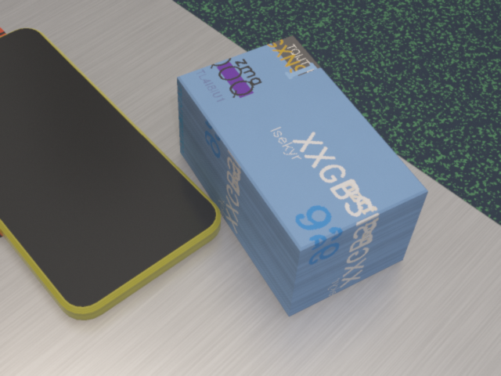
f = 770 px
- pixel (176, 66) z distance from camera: 0.371 m
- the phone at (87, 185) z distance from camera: 0.314 m
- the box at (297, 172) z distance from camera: 0.274 m
